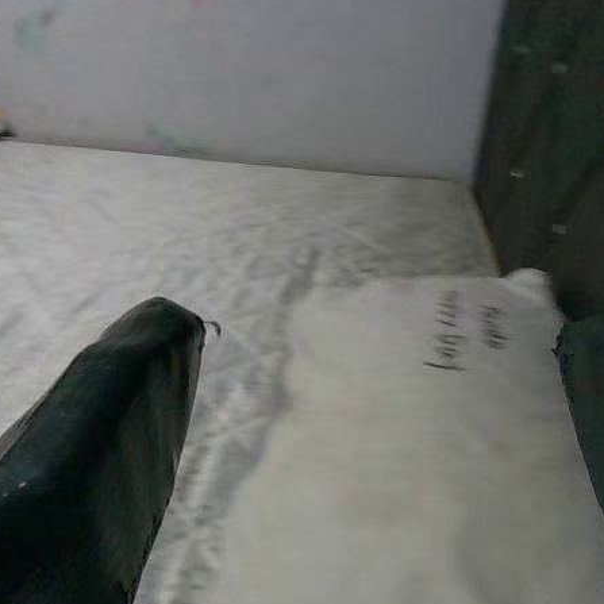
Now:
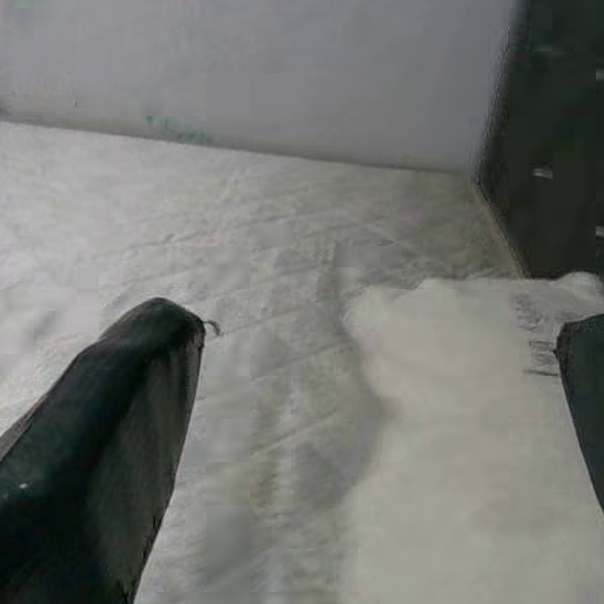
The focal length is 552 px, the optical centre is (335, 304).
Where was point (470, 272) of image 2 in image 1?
[444, 275]
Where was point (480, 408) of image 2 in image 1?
[368, 401]
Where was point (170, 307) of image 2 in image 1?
on the gripper
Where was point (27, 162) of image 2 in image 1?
[30, 178]
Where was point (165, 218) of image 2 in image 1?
[148, 227]
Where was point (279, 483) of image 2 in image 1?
[199, 479]
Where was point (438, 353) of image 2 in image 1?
[350, 348]
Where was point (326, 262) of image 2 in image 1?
[298, 267]
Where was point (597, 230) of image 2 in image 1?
[553, 227]
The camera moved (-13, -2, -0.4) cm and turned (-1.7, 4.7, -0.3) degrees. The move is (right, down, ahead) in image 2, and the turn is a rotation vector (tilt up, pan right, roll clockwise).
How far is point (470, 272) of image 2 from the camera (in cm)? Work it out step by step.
In image 1: (444, 275)
Lens distortion: small
Without the rotation = (444, 275) rotated by (1.7, -4.7, 0.3) degrees = (398, 259)
Shift in x = 398 - 470 = -72 px
Pixels from centre = 398 - 335 = 63 px
Depth = (focal length · move right - pixels from centre · move ahead) / shift = (552 · (-13) - 63 · (-0.4)) / (-72) = (-7176 - (-25.2)) / (-72) = -7150.8 / (-72) = 99.3 cm
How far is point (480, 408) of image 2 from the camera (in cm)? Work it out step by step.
In image 1: (368, 401)
Lens distortion: small
Without the rotation = (368, 401) rotated by (1.7, -4.7, 0.3) degrees = (322, 384)
Shift in x = 322 - 480 = -158 px
Pixels from centre = 322 - 335 = -13 px
Depth = (focal length · move right - pixels from centre · move ahead) / shift = (552 · (-13) - (-13) · (-0.4)) / (-158) = (-7176 - 5.2) / (-158) = -7181.2 / (-158) = 45.5 cm
